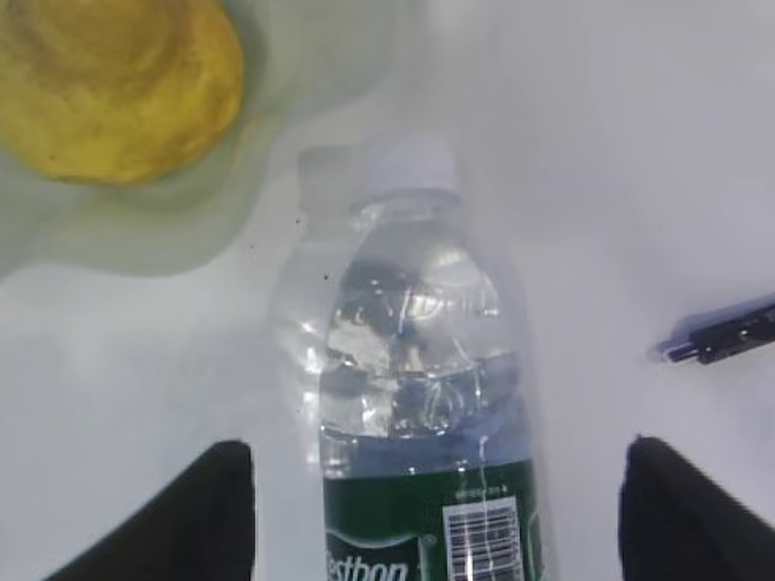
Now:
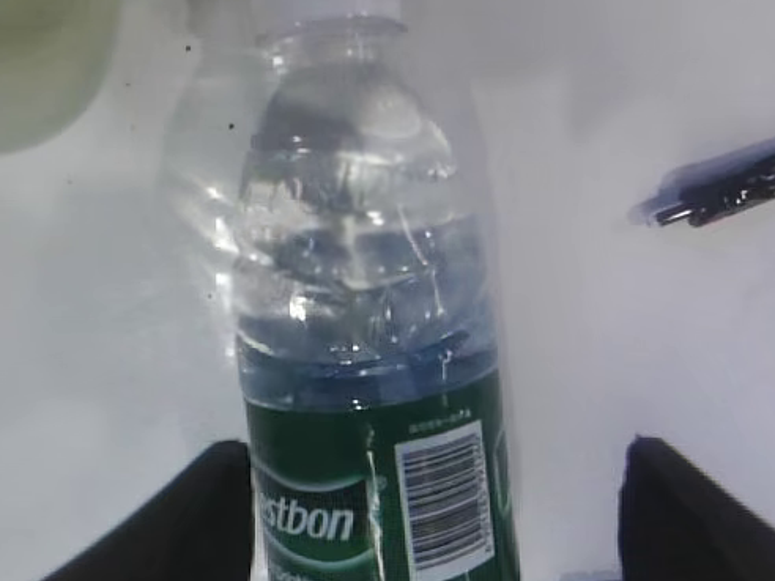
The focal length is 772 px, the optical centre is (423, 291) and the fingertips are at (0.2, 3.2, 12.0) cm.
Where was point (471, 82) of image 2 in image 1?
[515, 248]
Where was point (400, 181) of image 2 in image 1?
[453, 302]
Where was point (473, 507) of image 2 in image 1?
[508, 573]
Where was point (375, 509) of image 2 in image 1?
[425, 563]
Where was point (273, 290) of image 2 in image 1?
[350, 381]
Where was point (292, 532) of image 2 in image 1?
out of view
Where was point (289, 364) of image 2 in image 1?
[359, 439]
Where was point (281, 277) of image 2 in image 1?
[357, 371]
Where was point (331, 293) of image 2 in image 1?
[395, 383]
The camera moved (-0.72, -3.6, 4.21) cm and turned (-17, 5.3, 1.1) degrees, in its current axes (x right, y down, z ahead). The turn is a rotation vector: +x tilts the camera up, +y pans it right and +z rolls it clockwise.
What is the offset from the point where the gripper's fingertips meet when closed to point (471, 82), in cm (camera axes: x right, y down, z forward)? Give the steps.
Same point in image 1: (515, 248)
Lens distortion: small
With the camera's turn undone = (515, 248) rotated by (17, -5.3, -1.1) degrees = (443, 7)
Disparity in y = 7 − 82 = -75 px
Pixels from centre = 7 − 291 = -284 px
Depth = (focal length × move down − pixels from centre × move ahead) ÷ disparity = (772 × (-3.6) − (-284) × 4.21) ÷ (-75) = (-2779.2 − (-1195.64)) ÷ (-75) = -1583.56 ÷ (-75) = 21.1 cm
Right of the camera = (x − centre x) × depth ÷ focal length = (471 − 423) × 21.1 ÷ 772 = 1.3 cm
Down from the camera = (y − centre y) × depth ÷ focal length = (82 − 291) × 21.1 ÷ 772 = -5.7 cm
Offset = (right, down, depth) − fingertips = (1.3, -5.7, 21.1) − (0.2, 3.2, 12.0) = (1.1, -8.9, 9.1) cm
Is that point where the fingertips would close? no
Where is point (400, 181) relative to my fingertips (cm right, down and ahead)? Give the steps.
Same point in image 1: (453, 302)
Lens distortion: small
With the camera's turn undone = (453, 302) rotated by (17, -5.3, -1.1) degrees = (379, 67)
Disparity in y = 67 − 181 = -114 px
Pixels from centre = 67 − 291 = -224 px
Depth = (focal length × move down − pixels from centre × move ahead) ÷ disparity = (772 × (-3.6) − (-224) × 4.21) ÷ (-114) = (-2779.2 − (-943.04)) ÷ (-114) = -1836.16 ÷ (-114) = 16.1 cm
Right of the camera = (x − centre x) × depth ÷ focal length = (400 − 423) × 16.1 ÷ 772 = -0.5 cm
Down from the camera = (y − centre y) × depth ÷ focal length = (181 − 291) × 16.1 ÷ 772 = -2.3 cm
Offset = (right, down, depth) − fingertips = (-0.5, -2.3, 16.1) − (0.2, 3.2, 12.0) = (-0.7, -5.5, 4.1) cm
Is that point where the fingertips would close? no
